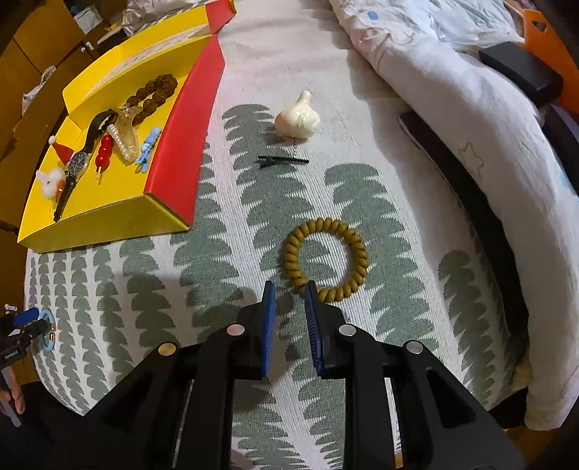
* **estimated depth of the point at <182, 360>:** 0.065 meters
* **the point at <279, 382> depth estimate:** 0.134 meters
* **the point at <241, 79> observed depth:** 0.224 meters
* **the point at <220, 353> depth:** 0.065 meters
